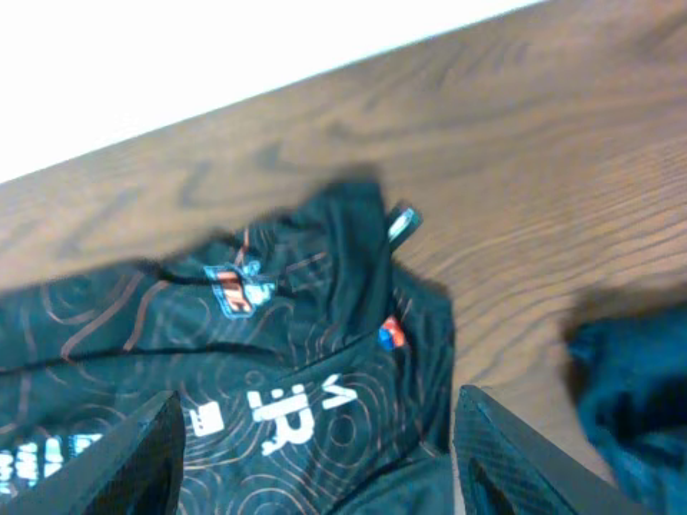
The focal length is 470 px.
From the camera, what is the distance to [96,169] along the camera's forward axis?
0.484 m

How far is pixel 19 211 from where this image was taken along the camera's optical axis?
0.479 m

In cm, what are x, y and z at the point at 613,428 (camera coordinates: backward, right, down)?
(-35.9, 20.2, 12.9)

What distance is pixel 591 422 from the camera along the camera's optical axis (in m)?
0.376

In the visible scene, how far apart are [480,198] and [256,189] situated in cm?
22.0

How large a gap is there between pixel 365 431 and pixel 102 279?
30.0 cm

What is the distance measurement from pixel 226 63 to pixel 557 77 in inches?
12.82

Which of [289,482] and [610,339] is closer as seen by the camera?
[610,339]

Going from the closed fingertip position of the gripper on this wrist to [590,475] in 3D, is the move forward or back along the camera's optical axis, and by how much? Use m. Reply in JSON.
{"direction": "back", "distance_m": 0.032}

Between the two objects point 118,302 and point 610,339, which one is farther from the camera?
point 118,302

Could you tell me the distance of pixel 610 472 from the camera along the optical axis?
15.65 inches

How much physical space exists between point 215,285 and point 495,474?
1.308 ft

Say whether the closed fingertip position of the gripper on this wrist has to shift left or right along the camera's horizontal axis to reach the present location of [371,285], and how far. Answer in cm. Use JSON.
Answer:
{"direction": "right", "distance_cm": 3.1}

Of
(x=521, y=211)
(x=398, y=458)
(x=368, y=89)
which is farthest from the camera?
(x=368, y=89)

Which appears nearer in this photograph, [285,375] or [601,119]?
[285,375]

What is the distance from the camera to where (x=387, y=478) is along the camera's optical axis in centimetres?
40.5

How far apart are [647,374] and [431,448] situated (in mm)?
177

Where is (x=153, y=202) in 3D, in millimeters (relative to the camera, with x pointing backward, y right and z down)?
(-472, -198, -57)

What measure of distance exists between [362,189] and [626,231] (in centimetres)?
24.4

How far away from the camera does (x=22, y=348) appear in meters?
0.448

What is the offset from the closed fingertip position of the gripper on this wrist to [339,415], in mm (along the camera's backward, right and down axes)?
(-324, 2, 108)

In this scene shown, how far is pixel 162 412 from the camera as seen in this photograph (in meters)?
0.080

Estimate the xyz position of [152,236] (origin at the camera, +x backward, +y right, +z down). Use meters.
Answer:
(-0.465, -0.196, -0.021)

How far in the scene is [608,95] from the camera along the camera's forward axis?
0.466m

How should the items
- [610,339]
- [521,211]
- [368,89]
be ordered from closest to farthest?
[610,339], [521,211], [368,89]

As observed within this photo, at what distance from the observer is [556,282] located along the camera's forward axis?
43.2 centimetres

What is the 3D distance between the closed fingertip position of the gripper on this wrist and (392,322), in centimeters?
33.9
